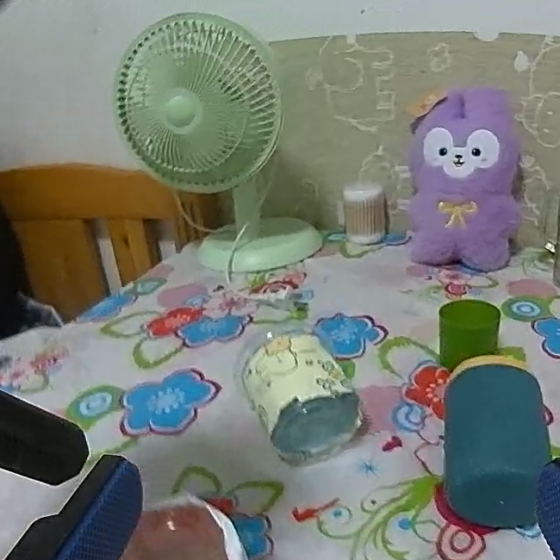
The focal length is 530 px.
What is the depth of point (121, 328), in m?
0.543
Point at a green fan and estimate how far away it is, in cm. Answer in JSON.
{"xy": [200, 108], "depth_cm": 53.2}
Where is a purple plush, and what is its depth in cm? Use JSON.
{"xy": [463, 155], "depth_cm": 58.6}
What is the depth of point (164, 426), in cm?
39.2
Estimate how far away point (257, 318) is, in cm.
54.2
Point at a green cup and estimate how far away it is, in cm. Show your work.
Location: (468, 326)
Edge pixels: (440, 335), (498, 333)
Size in the image = √((498 - 440)² + (335 - 333)²) = 58 px
Real size ≈ 4.8 cm
Depth = focal length × real size / size in the image = 530 × 4.8 / 58 = 43.9 cm
